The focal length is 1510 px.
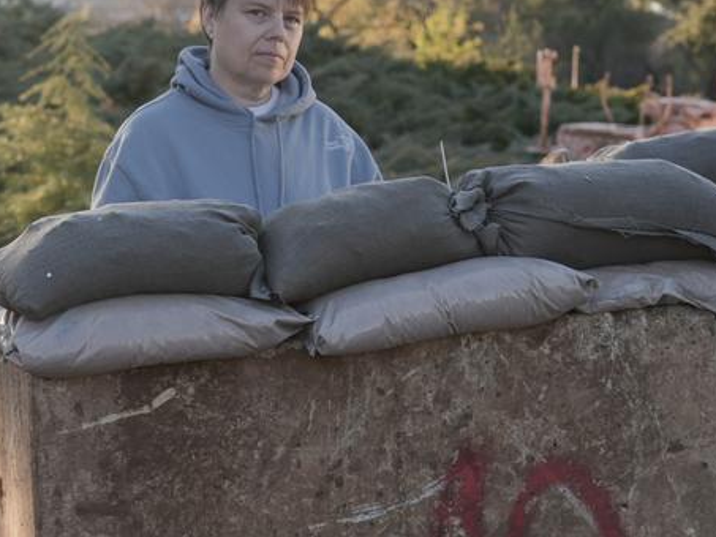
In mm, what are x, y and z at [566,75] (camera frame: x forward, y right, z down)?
(46702, 6477, -6011)

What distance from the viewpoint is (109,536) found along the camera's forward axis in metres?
2.84

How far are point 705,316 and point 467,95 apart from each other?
541 inches

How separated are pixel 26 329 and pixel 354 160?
126cm

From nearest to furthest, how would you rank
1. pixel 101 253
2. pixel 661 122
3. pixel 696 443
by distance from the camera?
pixel 101 253 < pixel 696 443 < pixel 661 122

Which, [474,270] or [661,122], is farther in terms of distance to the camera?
[661,122]

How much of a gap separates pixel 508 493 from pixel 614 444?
26cm

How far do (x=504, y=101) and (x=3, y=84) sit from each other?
18.4ft

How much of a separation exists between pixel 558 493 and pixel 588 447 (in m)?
0.12

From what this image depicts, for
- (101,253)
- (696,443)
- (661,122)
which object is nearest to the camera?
(101,253)

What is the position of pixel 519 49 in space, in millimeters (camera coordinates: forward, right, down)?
(42477, 4551, -6180)

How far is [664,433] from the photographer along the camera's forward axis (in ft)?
10.7

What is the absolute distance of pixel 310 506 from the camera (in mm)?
2994

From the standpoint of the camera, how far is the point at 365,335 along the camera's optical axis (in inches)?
115

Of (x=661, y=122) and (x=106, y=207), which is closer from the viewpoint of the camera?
(x=106, y=207)

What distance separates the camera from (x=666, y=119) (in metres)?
12.6

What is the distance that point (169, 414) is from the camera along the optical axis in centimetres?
287

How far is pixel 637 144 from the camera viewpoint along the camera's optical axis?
3.87m

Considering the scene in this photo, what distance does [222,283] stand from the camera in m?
2.90

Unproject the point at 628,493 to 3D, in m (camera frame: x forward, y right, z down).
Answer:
(3.24, 0.58, 0.48)

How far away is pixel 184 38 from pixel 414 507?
505 inches

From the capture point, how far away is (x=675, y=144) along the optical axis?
389 centimetres
